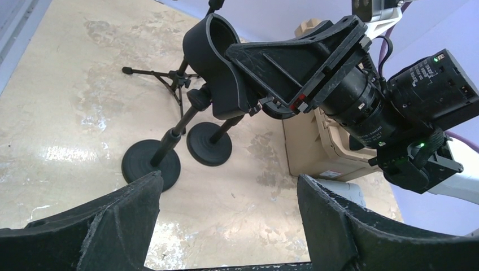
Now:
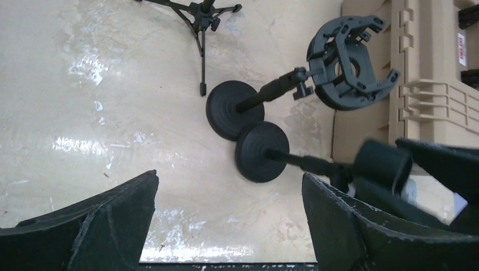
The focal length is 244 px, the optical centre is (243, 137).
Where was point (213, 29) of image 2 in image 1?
[187, 87]
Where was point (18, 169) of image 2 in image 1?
[42, 197]
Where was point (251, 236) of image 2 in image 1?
[238, 242]
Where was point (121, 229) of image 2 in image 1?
on the gripper
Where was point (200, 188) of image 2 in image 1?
[190, 204]
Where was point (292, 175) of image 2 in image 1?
[262, 190]
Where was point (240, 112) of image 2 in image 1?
[213, 143]
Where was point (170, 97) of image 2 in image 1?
[159, 137]
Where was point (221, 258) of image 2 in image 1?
[215, 263]
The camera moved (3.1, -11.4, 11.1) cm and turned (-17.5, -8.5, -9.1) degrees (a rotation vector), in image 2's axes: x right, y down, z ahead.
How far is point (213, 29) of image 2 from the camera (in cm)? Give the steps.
Match in image 1: (187, 87)
Lens distortion: small
With the camera's turn undone = (187, 87) rotated by (17.5, 8.5, 9.1) degrees = (235, -3)
Parallax in y = -3 - 29 = -32 px
Pixels from centre = -3 - 137 = -140 px
Depth = (focal length × move down - pixels from centre × move ahead) / parallax = (244 × (-11.4) - (-140) × 11.1) / (-32) = (-2781.6 - (-1554)) / (-32) = -1227.6 / (-32) = 38.4 cm
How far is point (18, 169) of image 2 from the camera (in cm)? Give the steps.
Match in image 1: (42, 197)
Lens distortion: small
With the camera's turn undone = (42, 197) rotated by (17.5, 8.5, 9.1) degrees = (97, 93)
Parallax in x = 97 - 18 = 79 px
Pixels from centre = 97 - 243 = -146 px
Depth = (focal length × move right - pixels from centre × move ahead) / parallax = (244 × 3.1 - (-146) × 11.1) / 79 = (756.4 - (-1620.6)) / 79 = 2377 / 79 = 30.1 cm
